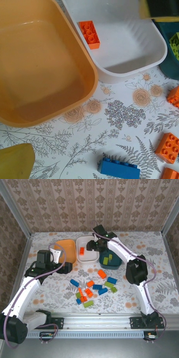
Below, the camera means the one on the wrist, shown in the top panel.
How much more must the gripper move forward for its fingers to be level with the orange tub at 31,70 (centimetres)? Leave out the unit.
21.7

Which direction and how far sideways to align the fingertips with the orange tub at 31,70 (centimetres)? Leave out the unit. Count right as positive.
-14.9

